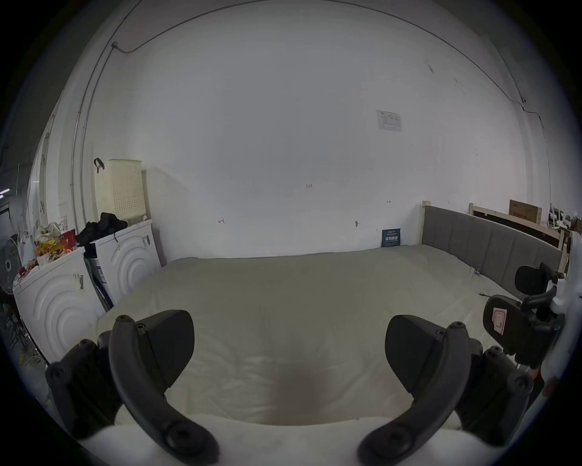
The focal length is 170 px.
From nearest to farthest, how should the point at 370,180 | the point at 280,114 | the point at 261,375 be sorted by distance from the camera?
the point at 261,375, the point at 280,114, the point at 370,180

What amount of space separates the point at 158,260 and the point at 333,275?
1319 millimetres

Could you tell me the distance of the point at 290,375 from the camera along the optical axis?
35.0 centimetres

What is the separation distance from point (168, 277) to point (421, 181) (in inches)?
77.97

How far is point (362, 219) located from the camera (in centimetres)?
119.1

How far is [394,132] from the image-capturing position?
3.343ft

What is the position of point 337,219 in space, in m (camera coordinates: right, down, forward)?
(0.329, -0.101, 1.190)

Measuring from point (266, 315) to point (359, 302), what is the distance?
36.5 centimetres

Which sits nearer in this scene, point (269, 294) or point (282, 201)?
point (269, 294)

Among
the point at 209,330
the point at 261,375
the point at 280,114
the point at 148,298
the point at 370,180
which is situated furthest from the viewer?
the point at 370,180

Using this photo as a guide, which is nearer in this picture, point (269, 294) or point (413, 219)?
point (269, 294)

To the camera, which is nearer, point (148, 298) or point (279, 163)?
point (148, 298)

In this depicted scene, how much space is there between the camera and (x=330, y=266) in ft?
3.151

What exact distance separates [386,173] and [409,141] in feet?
1.254

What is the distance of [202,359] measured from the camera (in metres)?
0.379

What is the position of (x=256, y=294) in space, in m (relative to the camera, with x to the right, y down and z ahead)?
(-0.159, 0.272, 0.734)

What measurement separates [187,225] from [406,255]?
1.606m

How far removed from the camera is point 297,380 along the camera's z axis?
33.4 centimetres

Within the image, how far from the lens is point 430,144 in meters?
1.025

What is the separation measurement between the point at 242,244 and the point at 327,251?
624 millimetres

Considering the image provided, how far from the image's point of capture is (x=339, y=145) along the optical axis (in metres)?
1.060

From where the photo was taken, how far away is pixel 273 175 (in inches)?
43.79

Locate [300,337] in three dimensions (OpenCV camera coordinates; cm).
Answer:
(2.8, 33.0, 48.5)
